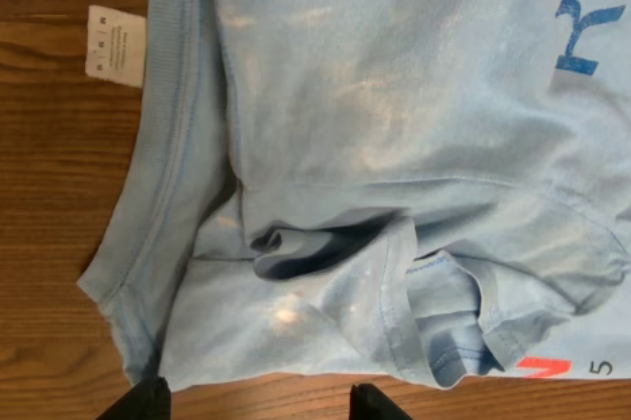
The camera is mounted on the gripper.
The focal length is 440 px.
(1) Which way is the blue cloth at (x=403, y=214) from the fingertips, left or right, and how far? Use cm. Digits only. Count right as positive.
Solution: 6.9
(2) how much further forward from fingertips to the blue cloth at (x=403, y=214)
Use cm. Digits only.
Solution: 12.8
